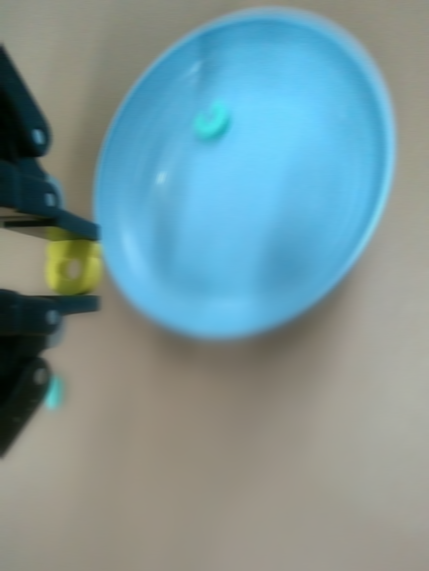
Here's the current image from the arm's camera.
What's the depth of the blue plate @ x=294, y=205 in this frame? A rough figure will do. Around 21 centimetres
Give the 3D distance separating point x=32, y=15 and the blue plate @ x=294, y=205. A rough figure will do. Around 35 centimetres
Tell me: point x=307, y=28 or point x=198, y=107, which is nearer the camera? Point x=307, y=28
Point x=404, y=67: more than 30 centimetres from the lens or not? No
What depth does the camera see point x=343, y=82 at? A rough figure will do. Around 19 centimetres
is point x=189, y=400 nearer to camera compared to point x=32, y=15 Yes
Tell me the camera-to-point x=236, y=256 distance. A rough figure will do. Around 23 centimetres
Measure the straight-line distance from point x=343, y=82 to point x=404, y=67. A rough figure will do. Around 3 centimetres
